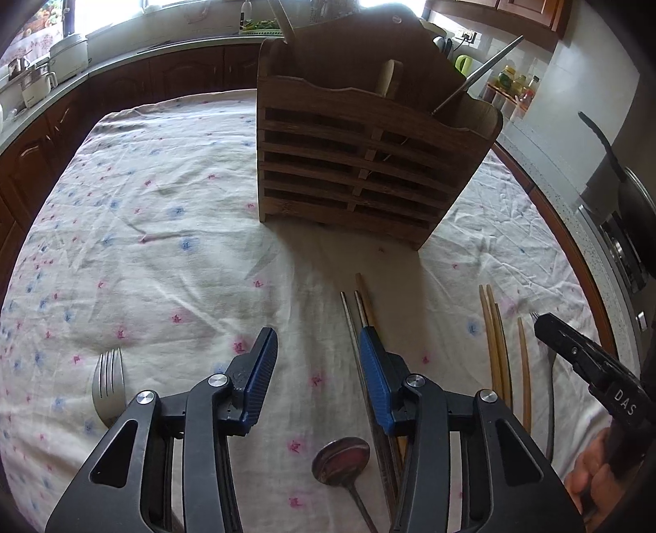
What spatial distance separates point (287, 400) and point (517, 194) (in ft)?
1.564

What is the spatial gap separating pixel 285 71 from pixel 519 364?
295 mm

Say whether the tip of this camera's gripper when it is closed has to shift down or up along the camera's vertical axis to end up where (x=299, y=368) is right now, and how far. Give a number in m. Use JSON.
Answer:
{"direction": "down", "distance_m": 0.024}

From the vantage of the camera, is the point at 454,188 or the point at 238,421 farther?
the point at 454,188

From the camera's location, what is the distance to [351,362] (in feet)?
0.489

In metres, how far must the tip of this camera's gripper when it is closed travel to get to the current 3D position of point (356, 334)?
0.040

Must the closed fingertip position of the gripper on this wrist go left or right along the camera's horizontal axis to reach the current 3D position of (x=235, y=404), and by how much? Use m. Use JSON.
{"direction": "left", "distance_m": 0.026}

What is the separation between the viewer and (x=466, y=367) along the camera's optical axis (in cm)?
15.7

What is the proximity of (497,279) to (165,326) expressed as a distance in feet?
0.963

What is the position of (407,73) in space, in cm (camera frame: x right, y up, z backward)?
(6.7, 14.3, -13.5)

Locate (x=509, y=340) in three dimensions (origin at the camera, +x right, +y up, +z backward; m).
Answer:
(0.177, -0.066, -0.175)

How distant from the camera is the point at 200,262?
0.169 metres

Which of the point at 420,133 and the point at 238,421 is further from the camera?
the point at 420,133

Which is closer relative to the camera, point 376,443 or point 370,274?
point 376,443

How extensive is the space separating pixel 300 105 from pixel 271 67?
2.8cm

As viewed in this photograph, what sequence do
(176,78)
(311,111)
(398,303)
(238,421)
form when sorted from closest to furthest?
(238,421) < (311,111) < (398,303) < (176,78)

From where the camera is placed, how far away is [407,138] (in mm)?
129

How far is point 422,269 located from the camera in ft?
0.656

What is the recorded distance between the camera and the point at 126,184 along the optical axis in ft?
0.658

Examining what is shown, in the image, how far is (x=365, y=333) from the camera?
11.2cm

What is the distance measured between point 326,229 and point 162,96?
3.966 ft

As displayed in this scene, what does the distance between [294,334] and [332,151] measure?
116 millimetres

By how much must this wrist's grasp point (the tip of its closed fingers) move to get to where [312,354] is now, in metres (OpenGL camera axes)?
(-0.002, -0.017, -0.018)

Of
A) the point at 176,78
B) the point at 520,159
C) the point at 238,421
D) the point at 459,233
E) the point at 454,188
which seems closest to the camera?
the point at 238,421

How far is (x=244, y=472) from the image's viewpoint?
0.102 m

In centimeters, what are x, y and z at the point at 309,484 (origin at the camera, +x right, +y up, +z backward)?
(-0.3, -12.1, -10.4)

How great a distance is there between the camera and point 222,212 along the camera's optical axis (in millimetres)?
198
